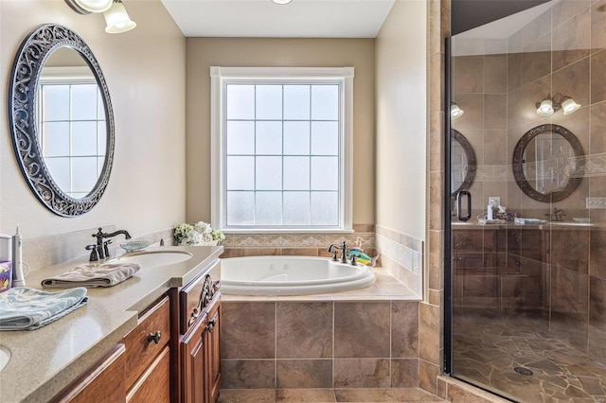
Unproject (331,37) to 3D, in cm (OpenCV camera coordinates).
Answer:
(27, -156, 312)

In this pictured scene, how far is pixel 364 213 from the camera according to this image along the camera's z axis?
319 centimetres

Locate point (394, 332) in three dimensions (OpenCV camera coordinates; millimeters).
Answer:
(564, 809, 2025)

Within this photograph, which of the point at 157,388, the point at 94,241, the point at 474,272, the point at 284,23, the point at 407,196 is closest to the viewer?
the point at 157,388

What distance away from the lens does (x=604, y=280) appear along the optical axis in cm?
159

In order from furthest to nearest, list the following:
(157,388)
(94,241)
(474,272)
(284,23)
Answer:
(284,23) > (474,272) > (94,241) > (157,388)

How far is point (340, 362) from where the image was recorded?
2.00 m

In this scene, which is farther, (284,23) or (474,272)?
(284,23)

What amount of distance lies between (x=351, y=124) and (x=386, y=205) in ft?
2.94

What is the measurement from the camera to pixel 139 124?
2.15 m

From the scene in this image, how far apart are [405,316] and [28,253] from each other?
192 cm

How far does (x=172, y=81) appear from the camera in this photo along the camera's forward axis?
2.77 meters

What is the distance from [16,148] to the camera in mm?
1162

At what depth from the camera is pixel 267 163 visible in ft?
10.8

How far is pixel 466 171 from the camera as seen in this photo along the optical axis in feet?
6.36

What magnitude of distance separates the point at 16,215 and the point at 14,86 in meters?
0.46

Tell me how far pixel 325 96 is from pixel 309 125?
319 mm

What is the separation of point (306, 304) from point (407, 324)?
0.64 metres

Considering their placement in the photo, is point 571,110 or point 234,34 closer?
point 571,110

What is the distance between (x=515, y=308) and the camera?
1.84m

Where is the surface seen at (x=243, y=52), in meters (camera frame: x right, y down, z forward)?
(-0.57, -1.43, 3.14)

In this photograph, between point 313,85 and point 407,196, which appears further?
point 313,85

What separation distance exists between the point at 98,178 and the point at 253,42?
2.11 metres
